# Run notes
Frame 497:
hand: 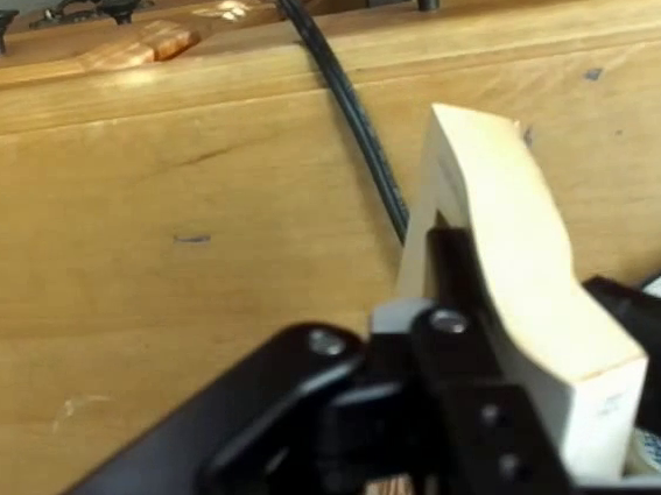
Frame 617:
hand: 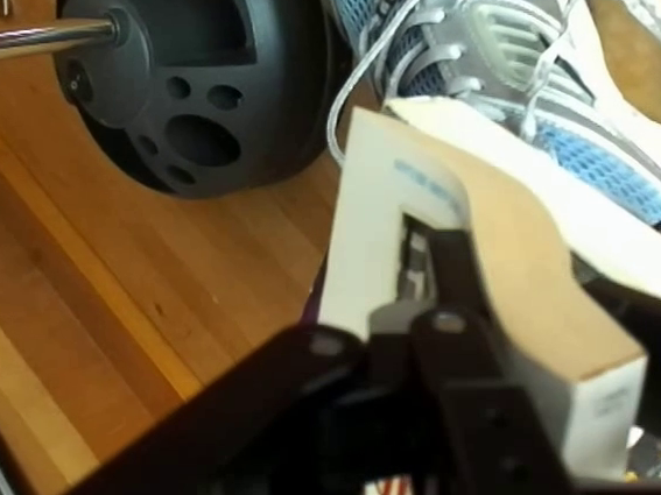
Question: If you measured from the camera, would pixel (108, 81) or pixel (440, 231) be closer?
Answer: Pixel (440, 231).

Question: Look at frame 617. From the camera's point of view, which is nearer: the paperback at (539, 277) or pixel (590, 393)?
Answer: Pixel (590, 393).

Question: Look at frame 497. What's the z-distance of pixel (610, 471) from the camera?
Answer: 11.8 centimetres.

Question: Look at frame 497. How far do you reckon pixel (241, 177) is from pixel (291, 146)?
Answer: 2.3 centimetres.

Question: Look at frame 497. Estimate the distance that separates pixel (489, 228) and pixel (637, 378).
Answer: 4.2 centimetres.

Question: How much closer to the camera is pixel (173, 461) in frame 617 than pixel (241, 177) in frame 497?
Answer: 21.6 centimetres.

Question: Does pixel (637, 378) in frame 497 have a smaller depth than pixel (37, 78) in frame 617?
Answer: Yep.

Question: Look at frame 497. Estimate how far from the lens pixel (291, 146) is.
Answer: 30.5 centimetres.

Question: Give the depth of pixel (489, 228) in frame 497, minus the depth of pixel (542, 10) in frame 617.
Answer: -15.4 centimetres.

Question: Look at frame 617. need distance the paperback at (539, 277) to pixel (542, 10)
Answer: 19.2 centimetres.

